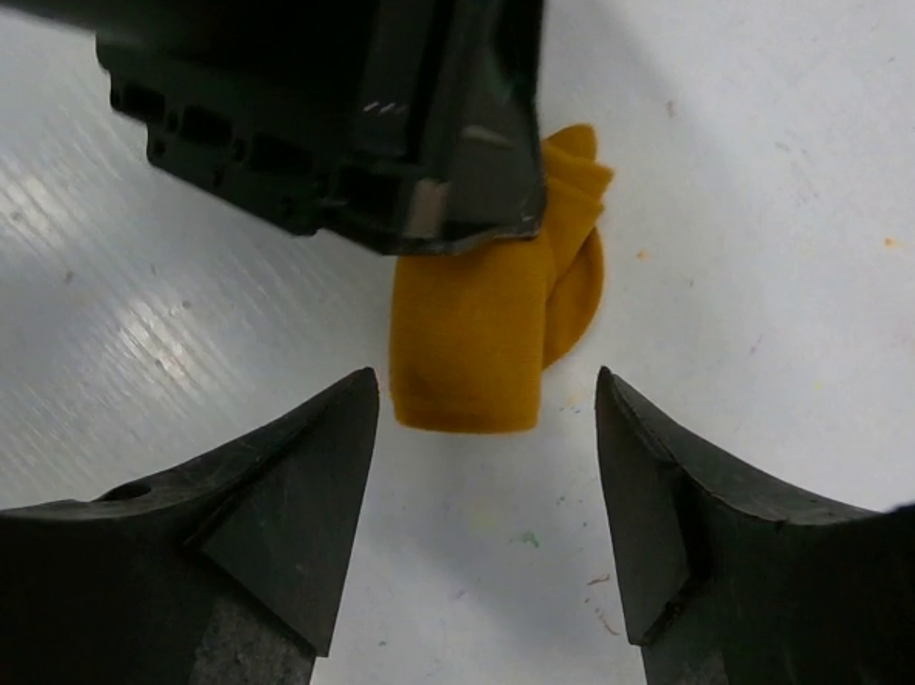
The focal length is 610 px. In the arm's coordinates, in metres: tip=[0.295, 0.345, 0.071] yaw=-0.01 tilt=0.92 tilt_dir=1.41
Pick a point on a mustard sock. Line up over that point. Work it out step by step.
Mustard sock: at (484, 316)
Where the gripper would land: (470, 379)
Offset right in the picture ≈ 0.004 m
Offset up in the picture ≈ 0.018 m
Picture right, in the arm's axes = (cos(yaw), sin(yaw)) = (cos(-0.01), sin(-0.01)) = (1.000, -0.010)
Picture up, in the arm's axes = (-sin(yaw), cos(yaw)) = (0.010, 1.000)
Move = offset right × picture right + offset up × picture up = 0.004 × (1.000, -0.010) + 0.018 × (0.010, 1.000) = (0.004, 0.018) m
New position = tip + move = (0.295, 0.345) + (0.004, 0.018) = (0.299, 0.363) m
Length of the move = √(0.004² + 0.018²) = 0.018 m
Lined up already (within 0.02 m)? 0.018 < 0.02, so yes
